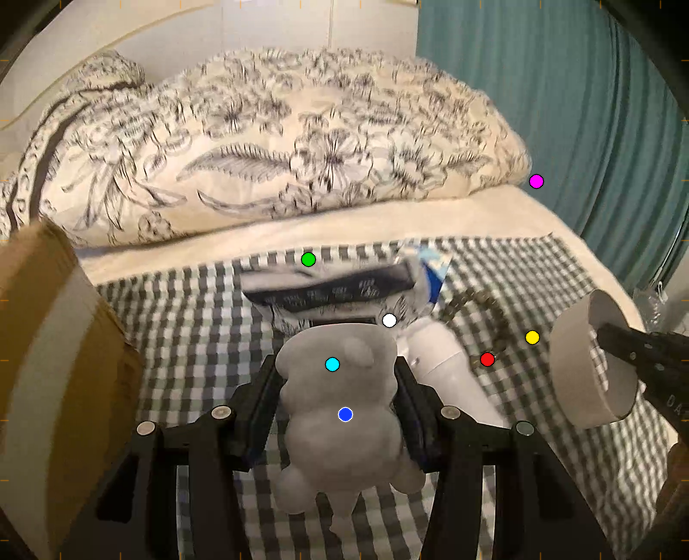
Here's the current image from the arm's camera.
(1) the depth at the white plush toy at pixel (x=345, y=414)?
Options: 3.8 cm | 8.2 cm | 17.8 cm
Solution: 8.2 cm
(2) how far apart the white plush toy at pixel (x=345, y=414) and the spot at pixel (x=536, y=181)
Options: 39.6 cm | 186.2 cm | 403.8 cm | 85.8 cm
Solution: 186.2 cm
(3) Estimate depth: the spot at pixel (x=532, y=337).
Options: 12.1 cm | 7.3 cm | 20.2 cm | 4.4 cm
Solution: 20.2 cm
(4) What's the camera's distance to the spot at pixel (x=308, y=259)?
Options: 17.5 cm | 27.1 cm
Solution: 27.1 cm
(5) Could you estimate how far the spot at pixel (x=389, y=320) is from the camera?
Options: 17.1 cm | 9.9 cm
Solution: 17.1 cm
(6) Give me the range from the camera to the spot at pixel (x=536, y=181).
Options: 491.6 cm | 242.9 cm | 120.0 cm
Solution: 120.0 cm
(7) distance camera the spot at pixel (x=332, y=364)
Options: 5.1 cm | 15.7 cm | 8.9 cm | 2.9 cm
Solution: 8.9 cm
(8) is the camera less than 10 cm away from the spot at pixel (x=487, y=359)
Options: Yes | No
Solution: No
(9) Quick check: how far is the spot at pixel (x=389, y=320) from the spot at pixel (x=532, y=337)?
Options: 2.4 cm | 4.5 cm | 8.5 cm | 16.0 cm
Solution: 16.0 cm
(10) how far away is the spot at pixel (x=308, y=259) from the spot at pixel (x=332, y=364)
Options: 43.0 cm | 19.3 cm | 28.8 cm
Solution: 19.3 cm
